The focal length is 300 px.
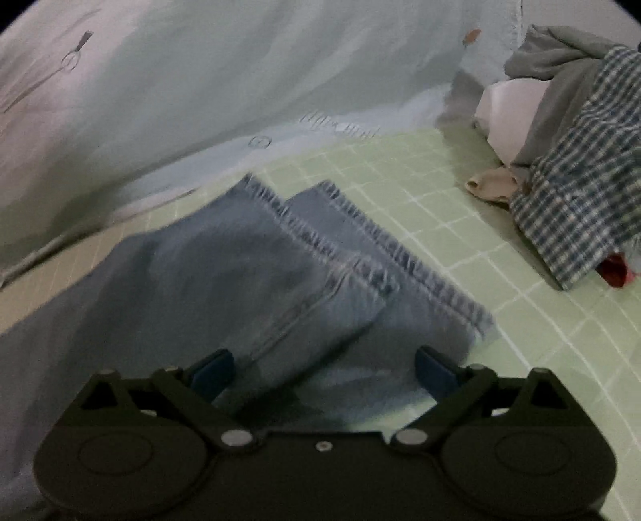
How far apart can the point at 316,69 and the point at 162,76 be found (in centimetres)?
19.0

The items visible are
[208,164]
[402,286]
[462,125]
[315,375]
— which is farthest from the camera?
[462,125]

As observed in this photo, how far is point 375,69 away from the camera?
0.344 m

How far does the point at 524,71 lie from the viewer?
0.253 meters

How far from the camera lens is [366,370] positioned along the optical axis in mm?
149

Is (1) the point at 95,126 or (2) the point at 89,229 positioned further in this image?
(2) the point at 89,229

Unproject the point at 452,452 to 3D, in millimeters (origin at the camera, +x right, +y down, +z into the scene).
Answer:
(24, 34, 48)

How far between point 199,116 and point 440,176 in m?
0.285

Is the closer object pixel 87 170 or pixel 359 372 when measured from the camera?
pixel 359 372

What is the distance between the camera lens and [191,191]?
1.070 feet

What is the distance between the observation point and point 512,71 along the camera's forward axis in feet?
0.895

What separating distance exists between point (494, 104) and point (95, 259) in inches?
19.82

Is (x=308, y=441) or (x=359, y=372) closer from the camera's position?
(x=308, y=441)

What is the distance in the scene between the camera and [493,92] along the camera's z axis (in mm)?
285

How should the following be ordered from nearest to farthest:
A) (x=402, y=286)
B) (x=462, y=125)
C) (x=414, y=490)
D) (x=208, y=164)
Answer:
(x=414, y=490)
(x=402, y=286)
(x=208, y=164)
(x=462, y=125)

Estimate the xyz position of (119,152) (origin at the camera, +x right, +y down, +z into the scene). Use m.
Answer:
(-0.244, -0.146, 0.261)

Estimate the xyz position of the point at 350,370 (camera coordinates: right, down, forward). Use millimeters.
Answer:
(11, 48, 149)

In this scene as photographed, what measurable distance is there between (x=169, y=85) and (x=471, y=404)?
1.198ft

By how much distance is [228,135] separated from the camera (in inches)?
12.96

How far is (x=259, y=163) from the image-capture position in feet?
1.146

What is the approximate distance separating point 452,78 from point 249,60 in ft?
1.147

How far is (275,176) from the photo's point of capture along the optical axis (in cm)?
32.1

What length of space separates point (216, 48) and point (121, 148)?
0.156 meters
